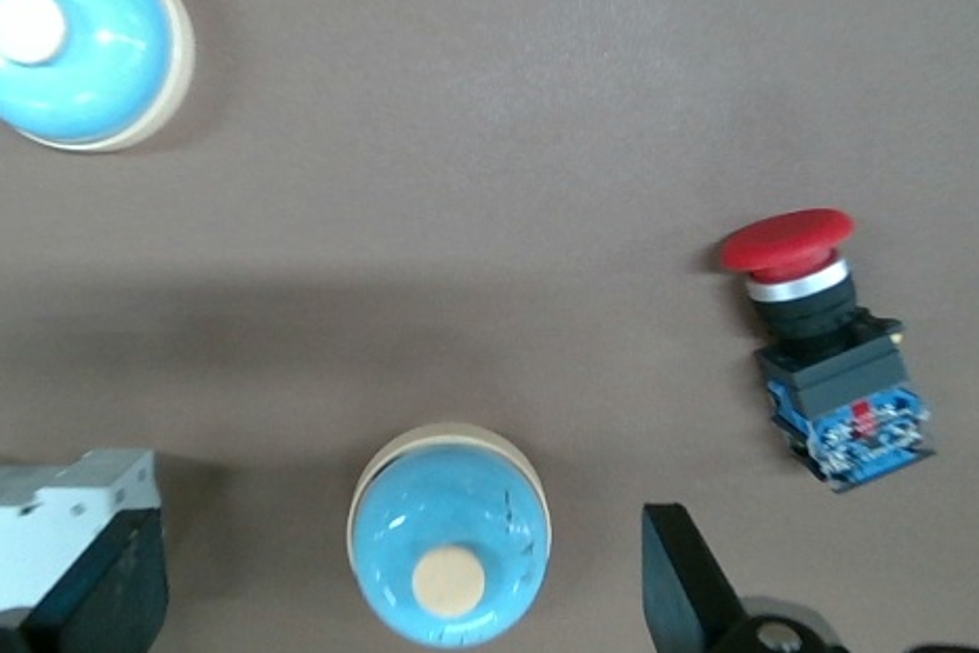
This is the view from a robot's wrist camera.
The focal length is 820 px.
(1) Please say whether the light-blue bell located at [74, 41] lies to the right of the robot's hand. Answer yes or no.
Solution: No.
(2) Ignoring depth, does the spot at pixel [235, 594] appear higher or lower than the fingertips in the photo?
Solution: Lower.
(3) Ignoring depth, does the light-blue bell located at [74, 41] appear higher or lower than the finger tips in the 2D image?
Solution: Higher.
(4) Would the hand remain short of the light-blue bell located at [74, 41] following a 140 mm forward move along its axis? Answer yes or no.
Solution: No.
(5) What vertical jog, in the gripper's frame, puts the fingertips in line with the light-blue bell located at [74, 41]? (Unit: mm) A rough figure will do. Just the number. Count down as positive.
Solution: -102
